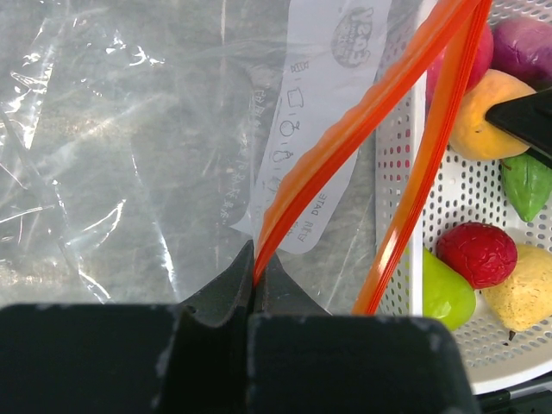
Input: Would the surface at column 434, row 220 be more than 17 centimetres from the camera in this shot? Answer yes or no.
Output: yes
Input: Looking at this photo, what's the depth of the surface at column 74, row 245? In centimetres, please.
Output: 25.4 centimetres
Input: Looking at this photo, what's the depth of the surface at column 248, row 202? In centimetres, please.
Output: 29.3 centimetres
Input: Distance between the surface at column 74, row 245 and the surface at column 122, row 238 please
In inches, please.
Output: 1.4 inches
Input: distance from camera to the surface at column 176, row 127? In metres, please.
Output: 0.267 metres
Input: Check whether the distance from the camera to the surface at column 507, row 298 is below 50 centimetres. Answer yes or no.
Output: yes
